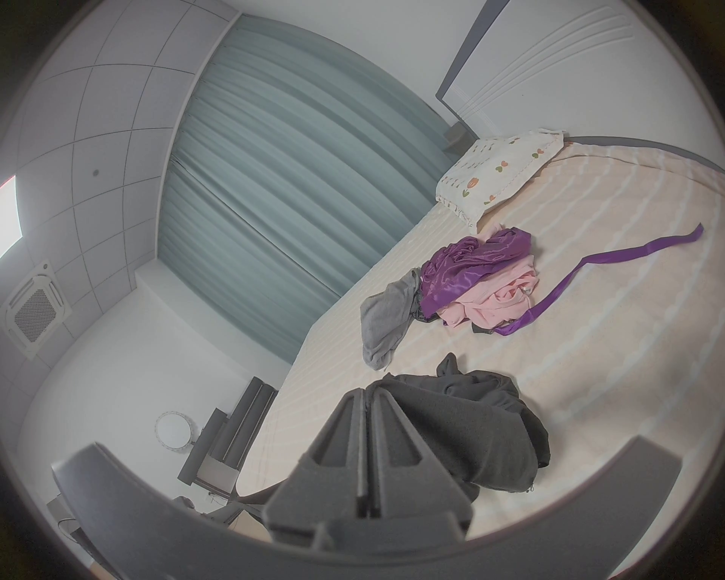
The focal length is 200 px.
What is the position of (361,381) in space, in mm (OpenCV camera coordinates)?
(-2, 272, 551)

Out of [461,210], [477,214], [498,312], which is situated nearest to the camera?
[498,312]

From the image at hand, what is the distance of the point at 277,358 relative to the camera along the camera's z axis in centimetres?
273.3

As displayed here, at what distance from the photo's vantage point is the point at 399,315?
21.42 inches

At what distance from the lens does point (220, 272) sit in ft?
6.779

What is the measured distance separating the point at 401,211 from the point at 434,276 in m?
1.188

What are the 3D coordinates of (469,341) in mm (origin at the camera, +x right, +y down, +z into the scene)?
(207, 99, 344)

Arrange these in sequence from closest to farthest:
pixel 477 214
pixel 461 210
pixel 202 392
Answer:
pixel 477 214, pixel 461 210, pixel 202 392

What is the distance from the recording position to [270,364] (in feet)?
8.537

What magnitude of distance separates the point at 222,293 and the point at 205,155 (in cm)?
165.7

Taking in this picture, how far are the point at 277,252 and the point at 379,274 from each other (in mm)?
1180

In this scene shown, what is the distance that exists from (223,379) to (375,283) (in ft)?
8.878

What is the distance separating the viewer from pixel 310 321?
2.229 m

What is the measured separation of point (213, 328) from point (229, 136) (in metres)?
2.360

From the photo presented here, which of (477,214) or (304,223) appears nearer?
(477,214)

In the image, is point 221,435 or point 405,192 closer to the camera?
point 405,192

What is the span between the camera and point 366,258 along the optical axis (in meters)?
1.701

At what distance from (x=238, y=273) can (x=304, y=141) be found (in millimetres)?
1573

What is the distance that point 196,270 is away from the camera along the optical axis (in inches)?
83.77

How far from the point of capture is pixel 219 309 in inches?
96.00

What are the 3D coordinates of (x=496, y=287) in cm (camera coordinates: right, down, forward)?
(23.9, -0.4, 30.7)

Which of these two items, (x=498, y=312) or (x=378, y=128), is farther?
(x=378, y=128)

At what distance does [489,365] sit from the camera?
0.275 meters
